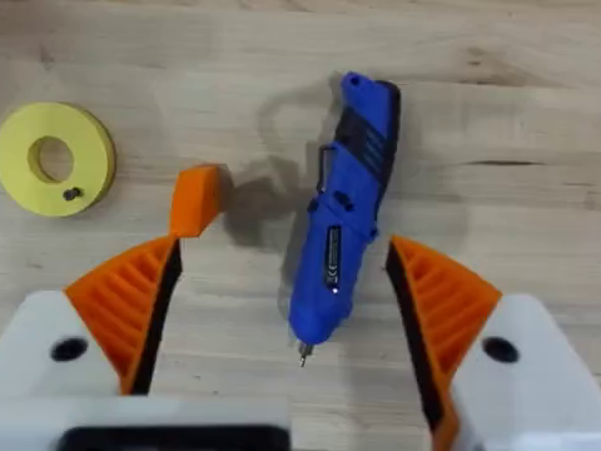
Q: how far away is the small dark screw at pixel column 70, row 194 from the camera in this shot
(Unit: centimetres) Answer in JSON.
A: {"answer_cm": 34.3}
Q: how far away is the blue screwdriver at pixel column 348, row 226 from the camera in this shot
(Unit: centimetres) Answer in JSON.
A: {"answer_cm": 33.5}
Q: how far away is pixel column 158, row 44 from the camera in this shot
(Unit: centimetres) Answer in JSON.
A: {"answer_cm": 34.3}
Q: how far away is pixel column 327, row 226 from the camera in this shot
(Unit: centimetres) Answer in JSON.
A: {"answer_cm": 33.5}
